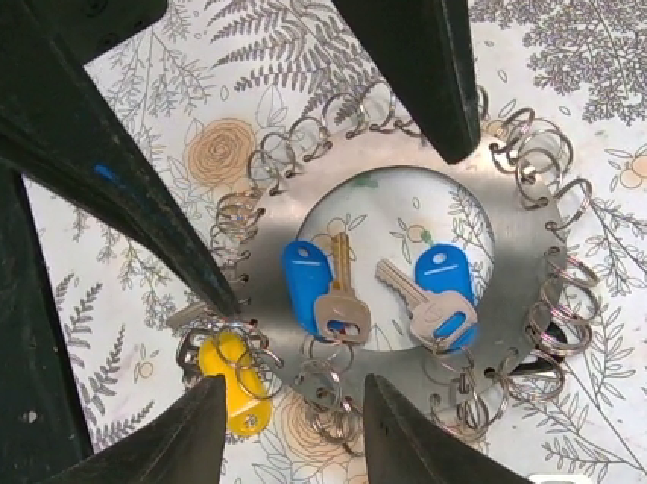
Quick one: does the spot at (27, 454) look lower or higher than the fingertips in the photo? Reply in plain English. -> In the photo, the spot at (27, 454) appears lower than the fingertips.
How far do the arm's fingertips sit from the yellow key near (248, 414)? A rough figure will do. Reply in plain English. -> Around 115 millimeters, I'd say.
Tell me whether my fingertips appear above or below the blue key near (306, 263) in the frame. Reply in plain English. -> The fingertips appear below the blue key near (306, 263) in the frame.
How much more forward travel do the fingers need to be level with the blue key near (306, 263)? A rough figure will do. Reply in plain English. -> I'd say 104 millimeters.
